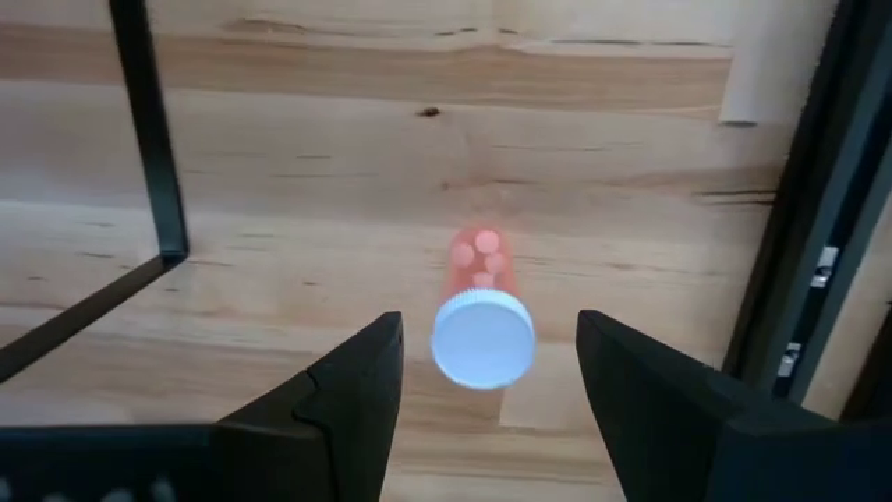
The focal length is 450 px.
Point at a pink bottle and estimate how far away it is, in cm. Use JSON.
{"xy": [482, 314], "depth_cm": 11.2}
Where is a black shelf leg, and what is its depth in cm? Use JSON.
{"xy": [151, 133], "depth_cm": 16.0}
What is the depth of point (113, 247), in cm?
17.7
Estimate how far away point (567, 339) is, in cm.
18.6
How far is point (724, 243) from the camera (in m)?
0.169
